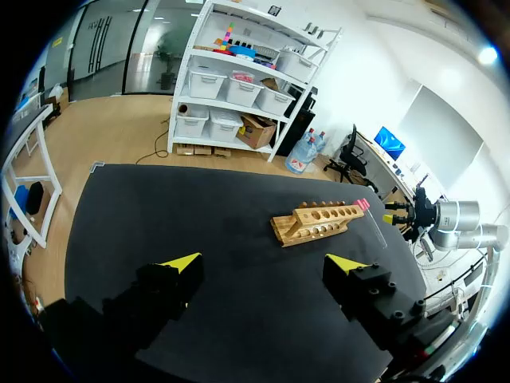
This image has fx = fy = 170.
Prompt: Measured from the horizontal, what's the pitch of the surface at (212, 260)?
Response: 0 degrees.

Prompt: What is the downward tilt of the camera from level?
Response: 42 degrees.

